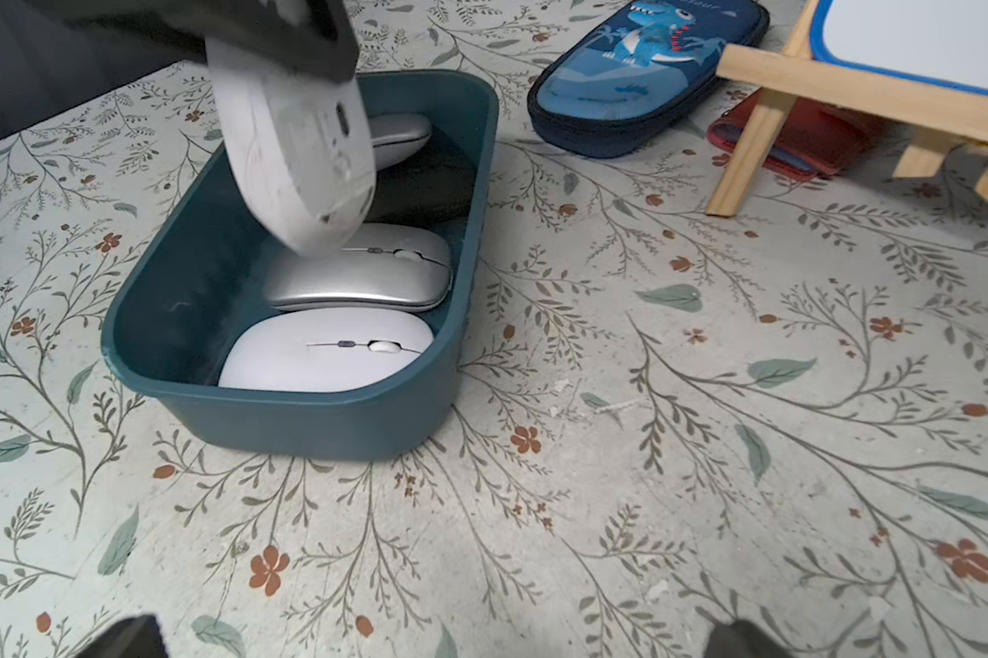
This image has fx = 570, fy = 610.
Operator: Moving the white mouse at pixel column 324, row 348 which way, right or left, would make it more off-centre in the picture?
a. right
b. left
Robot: b.
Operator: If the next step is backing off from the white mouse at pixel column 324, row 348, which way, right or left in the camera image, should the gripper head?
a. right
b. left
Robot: a.
